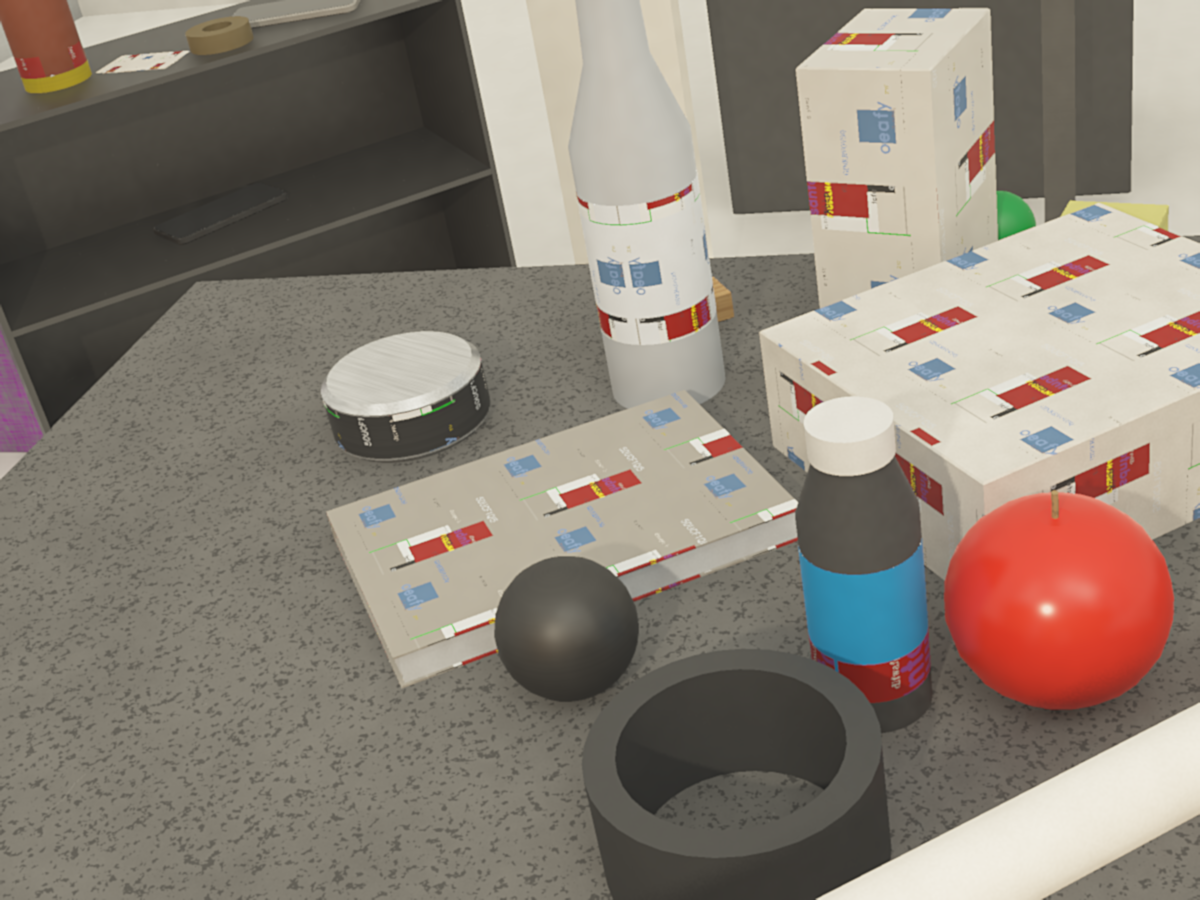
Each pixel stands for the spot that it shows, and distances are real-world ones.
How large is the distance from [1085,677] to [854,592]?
8.3 cm

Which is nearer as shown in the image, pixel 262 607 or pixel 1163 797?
pixel 1163 797

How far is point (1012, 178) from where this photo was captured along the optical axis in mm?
2462

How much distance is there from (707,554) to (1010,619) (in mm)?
167

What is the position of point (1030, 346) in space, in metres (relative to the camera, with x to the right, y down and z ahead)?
(0.184, -0.044, 0.664)

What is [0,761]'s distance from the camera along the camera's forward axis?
2.100ft

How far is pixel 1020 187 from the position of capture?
8.094 feet

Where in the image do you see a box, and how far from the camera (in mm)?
(1019, 373), 646 mm

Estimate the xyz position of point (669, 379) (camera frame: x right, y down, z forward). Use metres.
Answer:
(0.035, -0.036, 0.784)

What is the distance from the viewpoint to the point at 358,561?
69.4 centimetres

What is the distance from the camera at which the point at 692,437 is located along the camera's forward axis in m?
0.738

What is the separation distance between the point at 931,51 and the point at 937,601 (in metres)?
0.269

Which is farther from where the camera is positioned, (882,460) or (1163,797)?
(882,460)

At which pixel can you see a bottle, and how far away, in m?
(864,560), 0.529 m

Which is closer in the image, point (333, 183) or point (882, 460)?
point (882, 460)

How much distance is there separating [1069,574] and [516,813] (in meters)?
0.213

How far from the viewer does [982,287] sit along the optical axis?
0.717m

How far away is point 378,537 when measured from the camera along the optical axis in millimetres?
708

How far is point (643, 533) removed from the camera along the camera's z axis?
67.6cm
